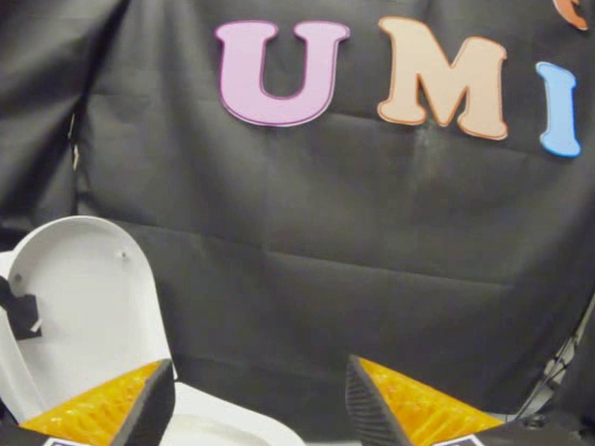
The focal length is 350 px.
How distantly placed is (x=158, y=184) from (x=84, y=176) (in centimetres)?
22.3

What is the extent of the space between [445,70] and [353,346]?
78.3 centimetres

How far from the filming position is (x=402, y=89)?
27.62 inches

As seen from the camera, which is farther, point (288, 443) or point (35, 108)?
point (35, 108)

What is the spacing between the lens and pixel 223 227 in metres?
0.802

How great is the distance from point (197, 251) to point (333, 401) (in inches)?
23.23

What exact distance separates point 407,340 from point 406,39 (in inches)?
32.24

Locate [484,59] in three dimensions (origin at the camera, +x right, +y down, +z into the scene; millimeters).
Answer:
(456, -448, 670)

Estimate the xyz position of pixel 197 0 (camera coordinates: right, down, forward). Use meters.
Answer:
(-0.244, -0.673, 0.717)

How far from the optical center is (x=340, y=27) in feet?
2.247

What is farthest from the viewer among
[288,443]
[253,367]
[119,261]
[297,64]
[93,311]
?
[253,367]

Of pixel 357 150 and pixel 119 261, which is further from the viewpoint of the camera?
pixel 357 150

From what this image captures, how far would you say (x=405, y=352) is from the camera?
2.626ft

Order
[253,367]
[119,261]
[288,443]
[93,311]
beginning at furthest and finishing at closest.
[253,367] → [119,261] → [93,311] → [288,443]

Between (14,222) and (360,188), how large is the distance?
30.99 inches

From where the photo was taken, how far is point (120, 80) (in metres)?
0.763

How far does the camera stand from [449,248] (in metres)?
0.757

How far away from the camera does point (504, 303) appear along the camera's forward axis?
0.766 meters

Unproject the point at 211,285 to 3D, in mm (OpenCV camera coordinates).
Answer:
(-207, 175, 824)

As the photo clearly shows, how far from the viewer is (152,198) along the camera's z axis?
0.808 metres

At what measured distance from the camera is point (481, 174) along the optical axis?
0.727m

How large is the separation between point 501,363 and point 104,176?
123.5 centimetres

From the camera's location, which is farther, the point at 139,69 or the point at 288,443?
the point at 139,69
